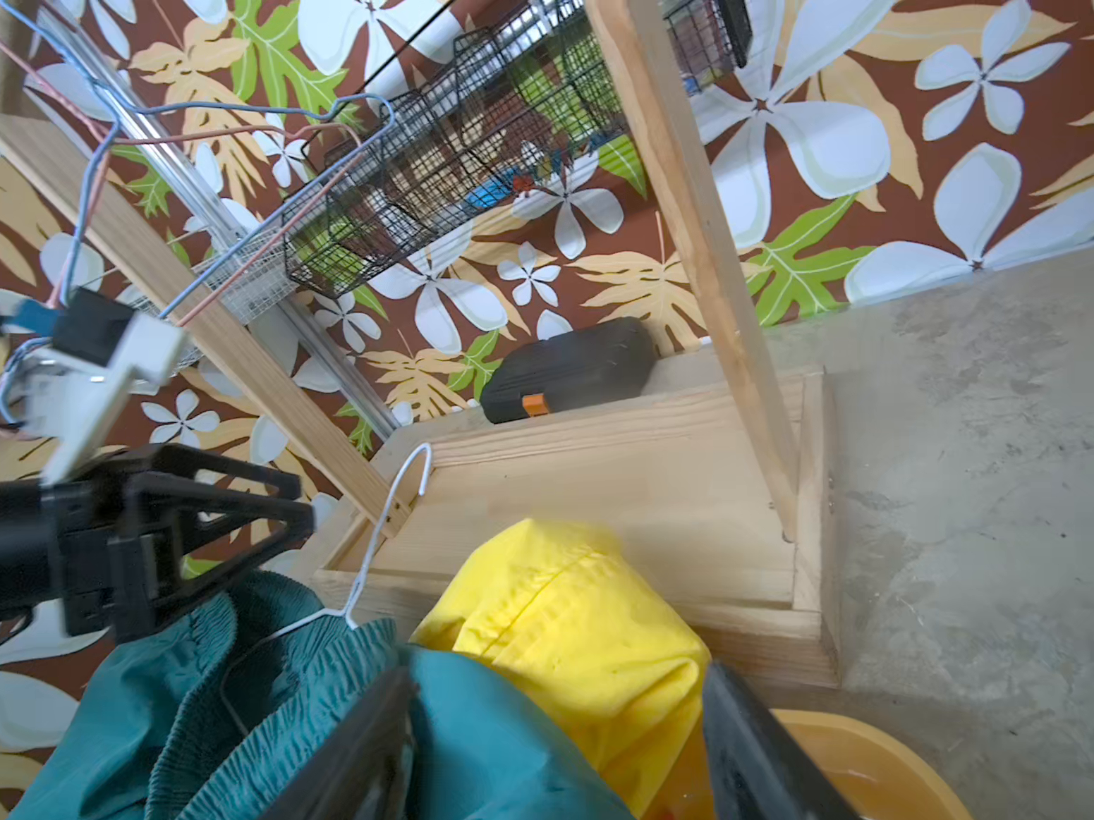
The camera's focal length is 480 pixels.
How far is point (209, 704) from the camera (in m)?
0.304
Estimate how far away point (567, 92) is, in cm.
52.3
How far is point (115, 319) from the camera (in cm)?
23.2
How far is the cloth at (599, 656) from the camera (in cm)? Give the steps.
Physical size ≈ 14.3 cm
Edges: (471, 556), (691, 728)
Apparent size = √((691 − 471)² + (728 − 556)²) = 279 px
Distance = focal length × physical size / apparent size = 480 × 14.3 / 279 = 24.6 cm
